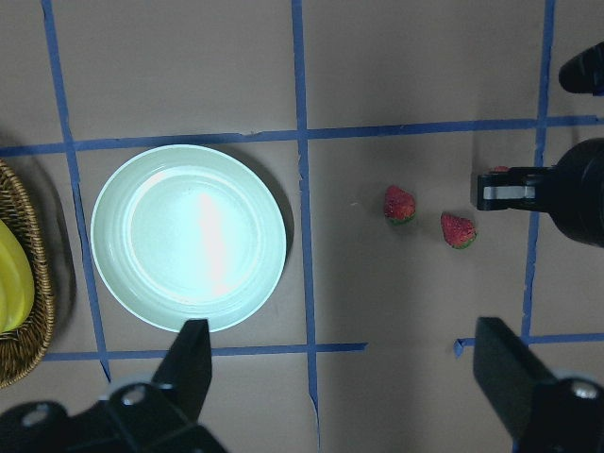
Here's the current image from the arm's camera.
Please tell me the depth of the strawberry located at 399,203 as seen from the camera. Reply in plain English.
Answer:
From the viewpoint of this photo, the strawberry located at 399,203 is 0.432m away.
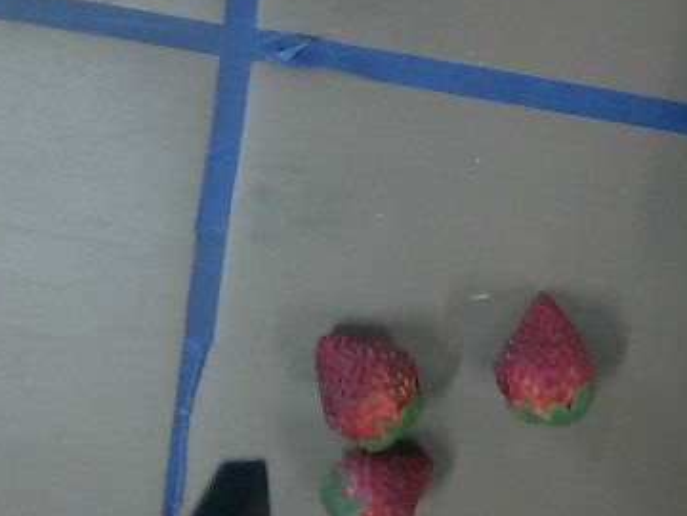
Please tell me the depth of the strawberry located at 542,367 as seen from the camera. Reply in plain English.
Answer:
From the viewpoint of this photo, the strawberry located at 542,367 is 0.270m away.
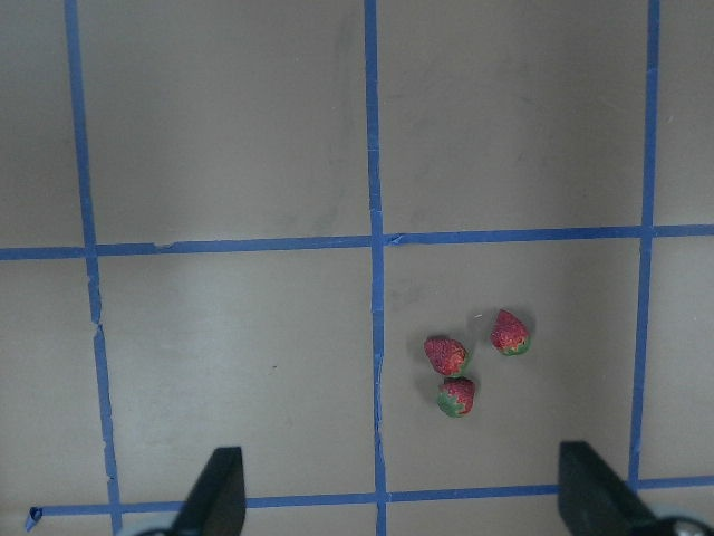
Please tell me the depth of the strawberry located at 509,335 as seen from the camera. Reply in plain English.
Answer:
From the viewpoint of this photo, the strawberry located at 509,335 is 0.434m away.
